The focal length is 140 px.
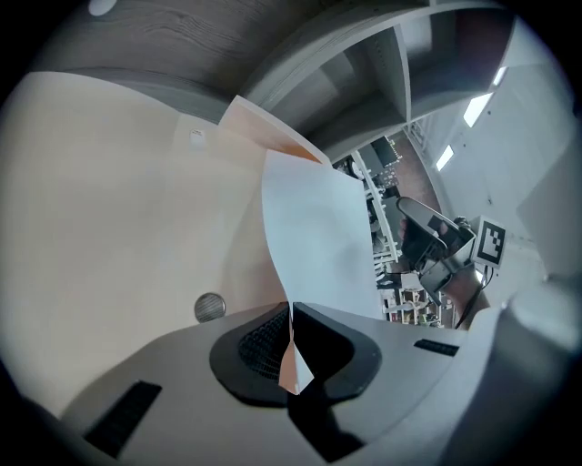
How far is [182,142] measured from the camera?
114mm

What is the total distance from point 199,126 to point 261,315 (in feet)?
0.73

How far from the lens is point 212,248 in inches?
4.63

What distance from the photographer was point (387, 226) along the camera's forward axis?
1838 mm

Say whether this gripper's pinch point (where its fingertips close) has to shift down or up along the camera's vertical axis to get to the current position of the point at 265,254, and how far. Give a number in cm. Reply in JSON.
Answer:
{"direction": "up", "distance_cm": 3.1}

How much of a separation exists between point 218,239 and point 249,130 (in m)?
0.17

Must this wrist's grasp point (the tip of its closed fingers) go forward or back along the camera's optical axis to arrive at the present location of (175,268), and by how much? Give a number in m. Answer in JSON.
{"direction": "back", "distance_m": 0.020}

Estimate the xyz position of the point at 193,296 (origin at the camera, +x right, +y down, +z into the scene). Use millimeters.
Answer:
(-78, 50, 94)

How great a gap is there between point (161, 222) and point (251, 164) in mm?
140

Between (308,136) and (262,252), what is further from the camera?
(308,136)

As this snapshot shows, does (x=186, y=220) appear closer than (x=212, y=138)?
Yes

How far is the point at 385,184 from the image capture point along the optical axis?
6.511ft

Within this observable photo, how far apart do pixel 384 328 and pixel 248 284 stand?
0.12m

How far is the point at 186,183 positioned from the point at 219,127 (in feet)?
0.36

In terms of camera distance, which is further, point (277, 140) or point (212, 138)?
point (277, 140)

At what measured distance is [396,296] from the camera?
3390mm

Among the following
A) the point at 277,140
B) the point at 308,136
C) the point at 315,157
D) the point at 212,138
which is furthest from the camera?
the point at 308,136

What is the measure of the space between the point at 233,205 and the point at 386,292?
4.87 m

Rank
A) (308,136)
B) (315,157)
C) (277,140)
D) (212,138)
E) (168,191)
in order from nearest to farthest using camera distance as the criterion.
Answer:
(168,191), (212,138), (277,140), (315,157), (308,136)

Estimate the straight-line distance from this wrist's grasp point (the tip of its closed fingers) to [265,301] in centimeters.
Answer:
5.0

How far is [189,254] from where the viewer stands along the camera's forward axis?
0.10 m

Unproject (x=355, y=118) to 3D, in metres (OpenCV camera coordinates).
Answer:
(0.179, -0.318, 0.286)

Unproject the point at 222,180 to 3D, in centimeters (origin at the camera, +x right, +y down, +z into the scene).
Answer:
(-7.6, -6.3, 14.3)

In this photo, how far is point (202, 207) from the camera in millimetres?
120

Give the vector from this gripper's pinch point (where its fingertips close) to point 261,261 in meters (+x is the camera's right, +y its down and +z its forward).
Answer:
(-0.039, -0.024, 0.043)

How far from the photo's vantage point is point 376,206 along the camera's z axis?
190.6 cm

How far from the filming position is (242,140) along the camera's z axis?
18.0cm
